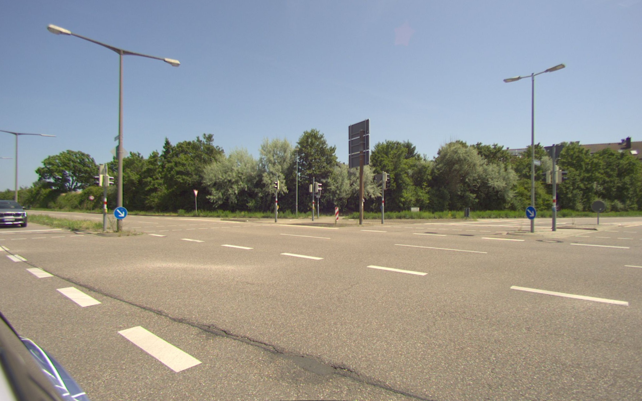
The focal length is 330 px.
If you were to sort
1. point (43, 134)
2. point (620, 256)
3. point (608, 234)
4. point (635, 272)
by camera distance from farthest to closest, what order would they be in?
point (43, 134) > point (608, 234) > point (620, 256) > point (635, 272)

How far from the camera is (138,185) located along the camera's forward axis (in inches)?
1969

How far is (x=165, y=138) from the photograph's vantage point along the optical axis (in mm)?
50438

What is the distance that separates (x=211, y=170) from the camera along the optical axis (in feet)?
133

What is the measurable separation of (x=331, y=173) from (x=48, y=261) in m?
31.8

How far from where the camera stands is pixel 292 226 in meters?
19.7

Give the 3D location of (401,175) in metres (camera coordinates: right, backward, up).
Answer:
(10.10, -39.70, 2.76)

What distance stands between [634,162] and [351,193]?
47506mm

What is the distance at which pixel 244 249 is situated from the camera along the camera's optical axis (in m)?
10.1

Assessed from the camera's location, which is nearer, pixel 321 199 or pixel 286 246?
pixel 286 246

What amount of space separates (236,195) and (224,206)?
7.41 feet

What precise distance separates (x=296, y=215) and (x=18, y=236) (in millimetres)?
22644

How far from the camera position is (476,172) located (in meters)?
41.8

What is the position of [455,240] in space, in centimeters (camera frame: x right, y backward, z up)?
(508, -1218, -146)

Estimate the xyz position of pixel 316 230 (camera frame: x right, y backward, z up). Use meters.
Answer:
(0.01, -16.55, -1.52)

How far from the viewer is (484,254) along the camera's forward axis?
29.6 ft

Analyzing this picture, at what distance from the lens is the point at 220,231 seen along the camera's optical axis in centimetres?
1676

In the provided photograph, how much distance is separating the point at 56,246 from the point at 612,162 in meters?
68.5

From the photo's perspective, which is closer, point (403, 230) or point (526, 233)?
point (526, 233)

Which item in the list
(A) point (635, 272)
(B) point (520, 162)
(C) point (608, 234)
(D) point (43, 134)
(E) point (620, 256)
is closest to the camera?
(A) point (635, 272)

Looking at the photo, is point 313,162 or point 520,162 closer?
point 313,162

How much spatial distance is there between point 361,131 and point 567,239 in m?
12.7

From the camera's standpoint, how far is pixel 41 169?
72743 mm
